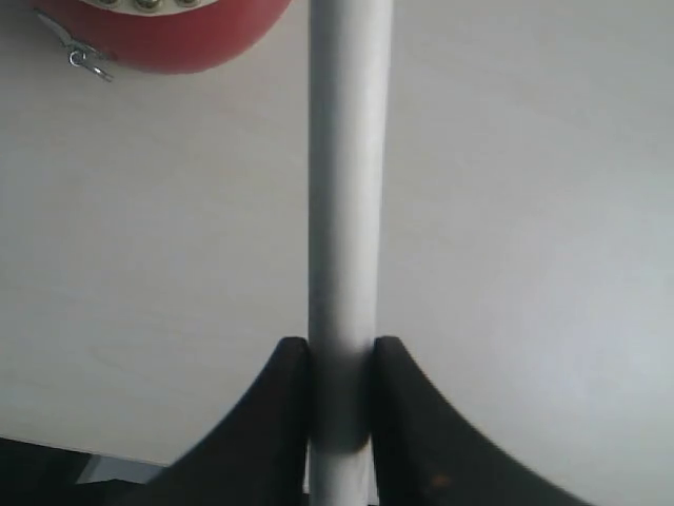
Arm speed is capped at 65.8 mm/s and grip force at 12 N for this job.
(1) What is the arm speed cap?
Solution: The arm speed is capped at 65.8 mm/s.
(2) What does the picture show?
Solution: Dark gripper fingers hold a pale rod-like object above a light surface, with part of a rounded red object at the top left.
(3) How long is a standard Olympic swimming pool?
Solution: A standard Olympic swimming pool is 50 metres long.
(4) Pick the nearer of point (623, 393) and point (384, 356).
Solution: point (384, 356)
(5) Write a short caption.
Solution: Gripper holding a pale rod
(6) Could you estimate how far point (70, 399) is from the camera in m?
Solution: 0.282 m
(7) Does point (280, 384) or the drum located at (159, 32) sit farther from the camera?
Solution: the drum located at (159, 32)
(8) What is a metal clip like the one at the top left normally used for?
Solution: Fastening or attaching things
